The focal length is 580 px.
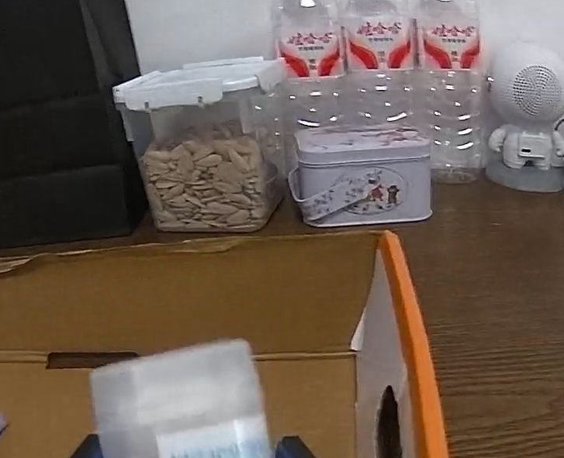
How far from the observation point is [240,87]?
1.316 feet

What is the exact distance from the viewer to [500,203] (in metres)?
0.479

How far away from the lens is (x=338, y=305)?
28.1 centimetres

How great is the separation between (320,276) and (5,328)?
0.183 metres

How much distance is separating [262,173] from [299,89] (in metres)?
0.096

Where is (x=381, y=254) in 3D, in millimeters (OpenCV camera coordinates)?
(45, 11, 259)

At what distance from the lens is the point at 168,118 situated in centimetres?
42.2

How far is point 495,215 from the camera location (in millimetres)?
455

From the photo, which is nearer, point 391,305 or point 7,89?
point 391,305

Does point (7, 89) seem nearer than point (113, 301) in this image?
No

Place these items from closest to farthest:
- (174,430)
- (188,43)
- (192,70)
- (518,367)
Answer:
(174,430) < (518,367) < (192,70) < (188,43)

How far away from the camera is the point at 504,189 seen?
1.657ft

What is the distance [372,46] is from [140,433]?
0.432 metres

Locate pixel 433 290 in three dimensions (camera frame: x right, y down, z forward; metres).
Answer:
(0.095, 0.037, 0.353)

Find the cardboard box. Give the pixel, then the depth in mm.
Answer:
(115, 296), 288 mm

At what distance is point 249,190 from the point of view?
443 mm

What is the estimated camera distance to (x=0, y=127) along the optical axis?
0.449m
